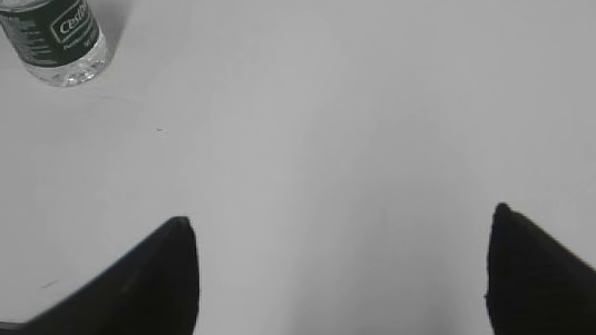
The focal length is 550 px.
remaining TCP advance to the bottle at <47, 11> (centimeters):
25.7
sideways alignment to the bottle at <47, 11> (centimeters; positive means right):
-18.4
